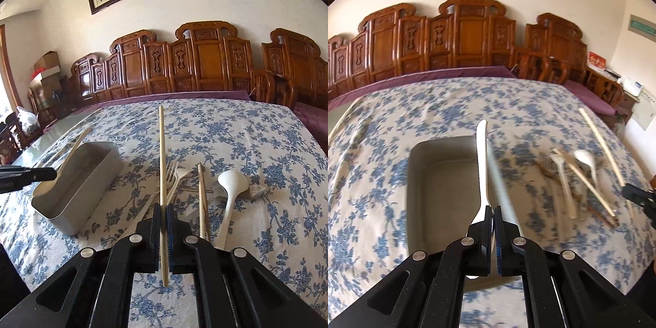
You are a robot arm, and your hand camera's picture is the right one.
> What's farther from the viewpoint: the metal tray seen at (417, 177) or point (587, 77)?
point (587, 77)
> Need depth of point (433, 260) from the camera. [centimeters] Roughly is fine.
7 centimeters
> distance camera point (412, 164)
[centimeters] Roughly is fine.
21 centimeters
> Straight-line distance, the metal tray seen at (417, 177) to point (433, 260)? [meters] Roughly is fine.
0.18 meters
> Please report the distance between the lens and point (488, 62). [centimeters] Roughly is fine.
106 centimeters
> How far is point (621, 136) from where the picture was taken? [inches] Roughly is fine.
53 inches
